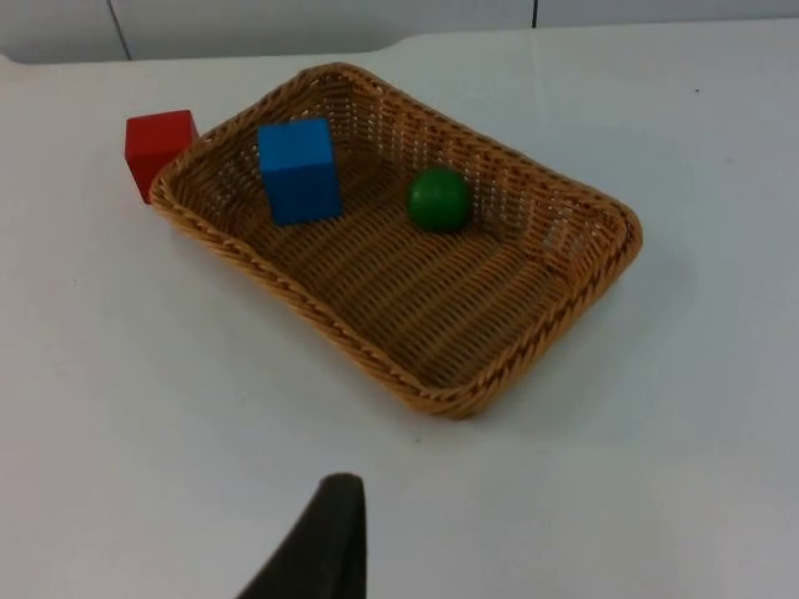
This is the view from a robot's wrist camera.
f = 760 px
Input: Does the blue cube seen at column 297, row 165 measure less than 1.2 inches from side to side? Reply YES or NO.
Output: NO
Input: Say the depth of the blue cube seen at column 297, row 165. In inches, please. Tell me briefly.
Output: 19.9 inches or so.
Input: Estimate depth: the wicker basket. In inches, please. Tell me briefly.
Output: Maybe 19.1 inches.
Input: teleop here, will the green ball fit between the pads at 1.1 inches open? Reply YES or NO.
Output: NO
